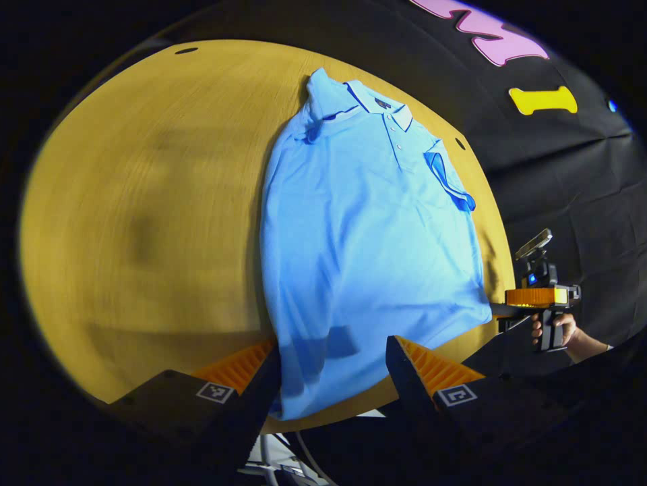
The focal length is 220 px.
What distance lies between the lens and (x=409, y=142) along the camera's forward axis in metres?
0.318

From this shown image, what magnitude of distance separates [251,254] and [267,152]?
0.113 meters

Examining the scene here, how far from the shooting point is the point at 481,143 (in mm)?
601

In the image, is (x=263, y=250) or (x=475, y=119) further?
(x=475, y=119)

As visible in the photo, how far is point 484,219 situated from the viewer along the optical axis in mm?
413

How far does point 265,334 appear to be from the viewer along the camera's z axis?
0.142 m

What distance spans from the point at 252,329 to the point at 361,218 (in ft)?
0.495

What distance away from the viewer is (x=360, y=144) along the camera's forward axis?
0.249 meters

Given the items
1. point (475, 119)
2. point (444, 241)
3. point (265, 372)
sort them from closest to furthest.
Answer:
point (265, 372)
point (444, 241)
point (475, 119)

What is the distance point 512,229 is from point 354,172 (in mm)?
822

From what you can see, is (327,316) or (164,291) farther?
(327,316)

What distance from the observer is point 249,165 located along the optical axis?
17.5 cm

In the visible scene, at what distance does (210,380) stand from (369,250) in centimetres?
17.8

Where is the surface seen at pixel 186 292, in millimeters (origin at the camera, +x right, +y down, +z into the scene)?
(-96, 38, 125)

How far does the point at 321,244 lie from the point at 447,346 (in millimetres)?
232

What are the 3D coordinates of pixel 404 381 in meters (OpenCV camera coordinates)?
(0.043, 0.087, 0.091)

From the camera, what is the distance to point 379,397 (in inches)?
6.34

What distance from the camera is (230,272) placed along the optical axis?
0.475ft

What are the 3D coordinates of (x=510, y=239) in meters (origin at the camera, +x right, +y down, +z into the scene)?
(0.744, -0.020, 0.623)

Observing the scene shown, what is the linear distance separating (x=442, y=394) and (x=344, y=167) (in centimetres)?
23.4

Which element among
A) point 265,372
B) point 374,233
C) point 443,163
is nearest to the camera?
point 265,372

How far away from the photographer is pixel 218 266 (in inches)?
5.59

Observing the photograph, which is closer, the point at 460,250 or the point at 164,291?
the point at 164,291
